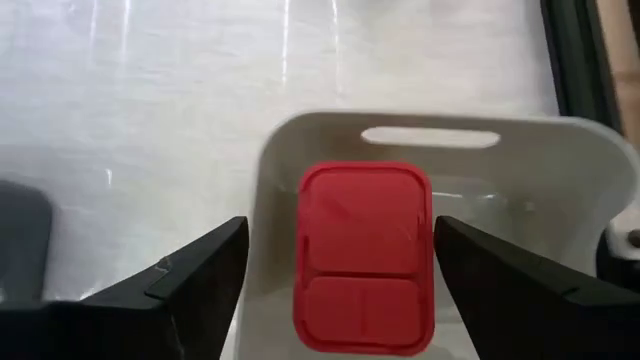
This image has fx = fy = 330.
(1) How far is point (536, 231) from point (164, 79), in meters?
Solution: 0.253 meters.
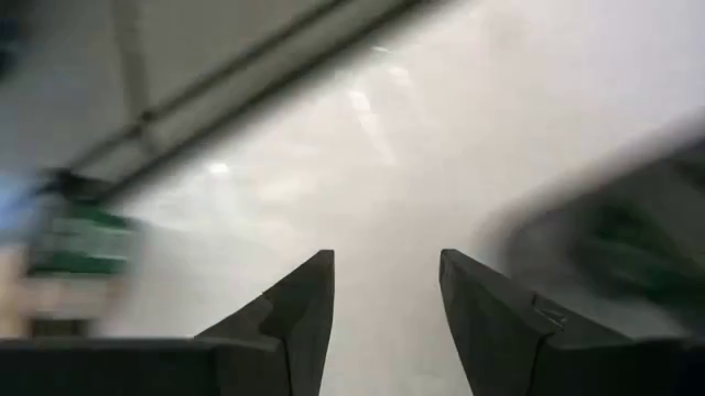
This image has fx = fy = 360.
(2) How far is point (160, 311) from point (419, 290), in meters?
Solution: 0.239 meters.
